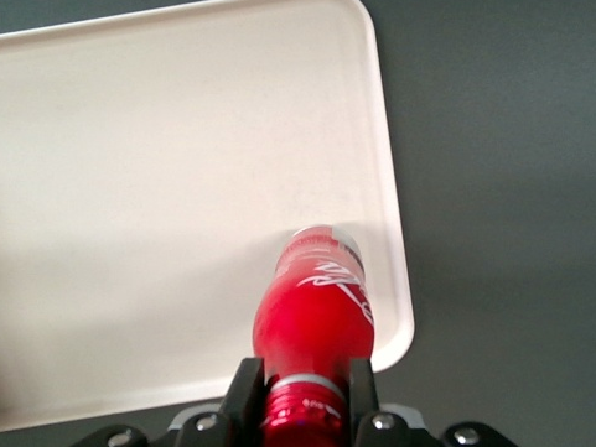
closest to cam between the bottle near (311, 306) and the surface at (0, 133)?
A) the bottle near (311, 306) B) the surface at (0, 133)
A
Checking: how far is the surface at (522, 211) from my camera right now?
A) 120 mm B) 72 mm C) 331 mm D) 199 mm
C
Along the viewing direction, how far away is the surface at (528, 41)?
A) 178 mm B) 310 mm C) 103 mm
B
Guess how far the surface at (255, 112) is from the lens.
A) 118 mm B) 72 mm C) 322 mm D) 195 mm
C
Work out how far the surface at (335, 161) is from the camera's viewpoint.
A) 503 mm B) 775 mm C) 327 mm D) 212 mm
C
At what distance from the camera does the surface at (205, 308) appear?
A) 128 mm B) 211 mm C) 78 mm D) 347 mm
D
